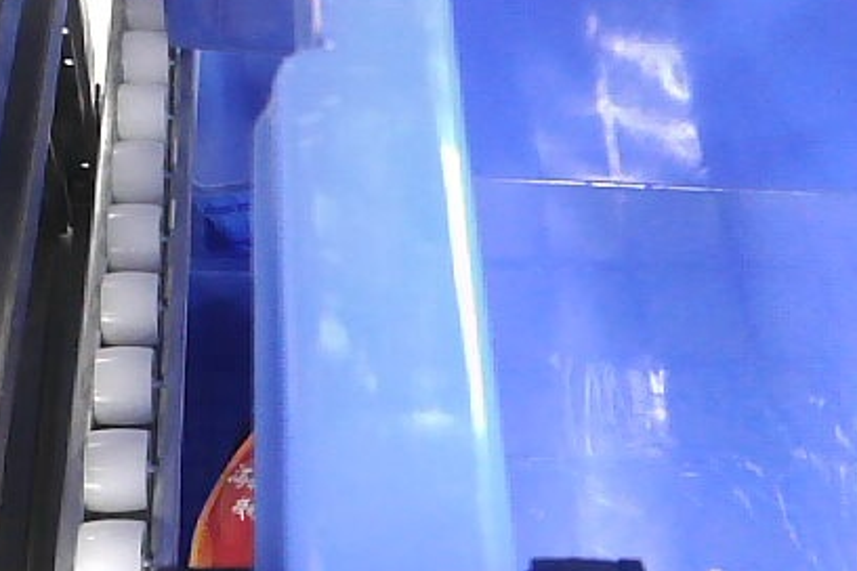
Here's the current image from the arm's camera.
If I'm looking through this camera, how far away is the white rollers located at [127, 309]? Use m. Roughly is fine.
0.41
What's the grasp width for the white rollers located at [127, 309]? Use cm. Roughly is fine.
2
